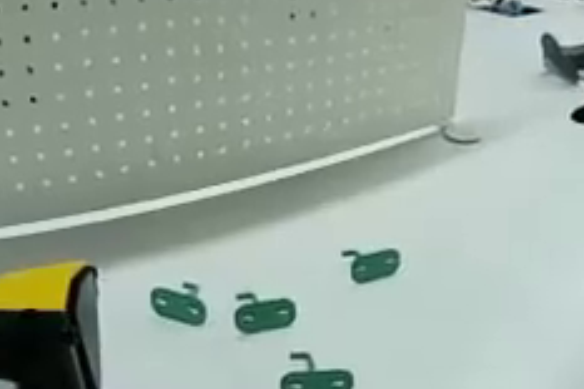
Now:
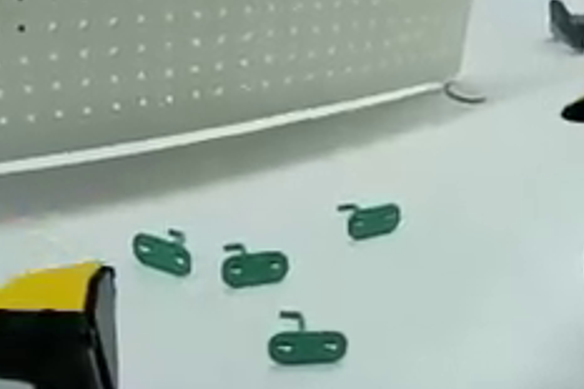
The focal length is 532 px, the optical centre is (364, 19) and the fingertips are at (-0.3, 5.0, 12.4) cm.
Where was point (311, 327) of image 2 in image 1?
[319, 366]
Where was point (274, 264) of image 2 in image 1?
[282, 310]
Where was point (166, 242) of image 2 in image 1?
[181, 294]
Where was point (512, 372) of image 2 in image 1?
out of view
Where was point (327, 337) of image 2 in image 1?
[334, 375]
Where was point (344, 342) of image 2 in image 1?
[351, 378]
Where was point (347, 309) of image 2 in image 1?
[353, 350]
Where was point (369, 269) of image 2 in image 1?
[374, 311]
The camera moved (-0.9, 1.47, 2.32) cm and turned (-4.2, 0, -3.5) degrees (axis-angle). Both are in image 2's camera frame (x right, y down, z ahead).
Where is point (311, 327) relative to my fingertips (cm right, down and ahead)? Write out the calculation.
In image 1: (319, 366)
Lens distortion: too large to triangulate
Depth ≈ 28.5 cm
Right of the camera ≈ -3.2 cm
Down from the camera ≈ 18.8 cm
Offset = (right, down, depth) - fingertips = (-3.2, 18.8, 28.5) - (-0.3, 5.0, 12.4) = (-2.9, 13.8, 16.1) cm
Between the fingers? no
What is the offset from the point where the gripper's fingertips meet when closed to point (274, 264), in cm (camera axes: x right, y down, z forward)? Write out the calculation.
In image 1: (282, 310)
Lens distortion: too large to triangulate
Depth ≈ 31.7 cm
Right of the camera ≈ -5.8 cm
Down from the camera ≈ 16.0 cm
Offset = (right, down, depth) - fingertips = (-5.8, 16.0, 31.7) - (-0.3, 5.0, 12.4) = (-5.5, 11.0, 19.3) cm
Between the fingers? no
